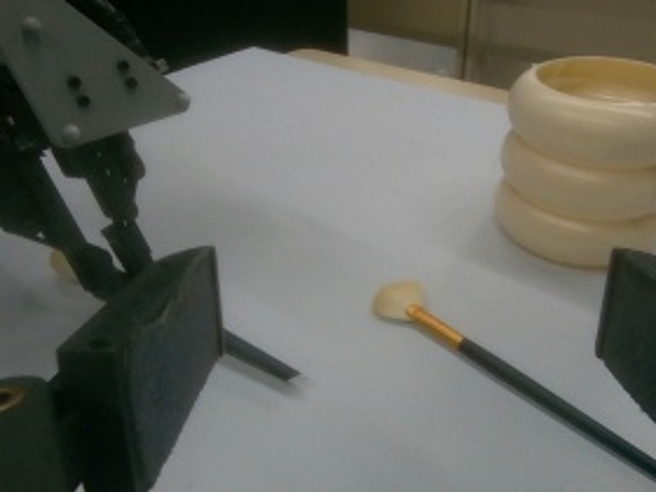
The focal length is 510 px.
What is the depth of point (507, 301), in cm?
28.3
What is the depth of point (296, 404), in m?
0.232
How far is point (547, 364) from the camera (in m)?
0.246
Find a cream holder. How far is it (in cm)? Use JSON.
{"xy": [605, 113], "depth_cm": 25.2}
